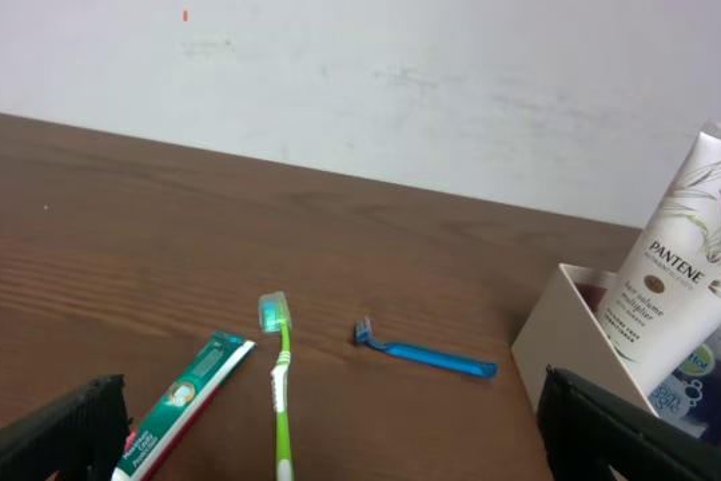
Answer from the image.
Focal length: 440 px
(1) Which side of the white Pantene tube near column 676, row 269 would I tap, left or right as seen in the image, to move it closer to the blue razor near column 429, row 353?
Solution: right
(2) If the robot exchanged the positions of the toothpaste tube near column 182, row 402 and the white Pantene tube near column 676, row 269, would the toothpaste tube near column 182, row 402 appear on the left or right of the white Pantene tube near column 676, row 269?
Solution: right
(3) If a waterline drawn on the image rose steadily from its bottom edge, which of the blue razor near column 429, row 353 or the white Pantene tube near column 676, row 269 would it reach last?
Solution: the white Pantene tube
(4) If a card slides sideways across the lens and the green toothbrush near column 283, row 389 is still visible after the blue razor near column 429, row 353 is hidden, which side did the card come from, left or right?
Solution: right
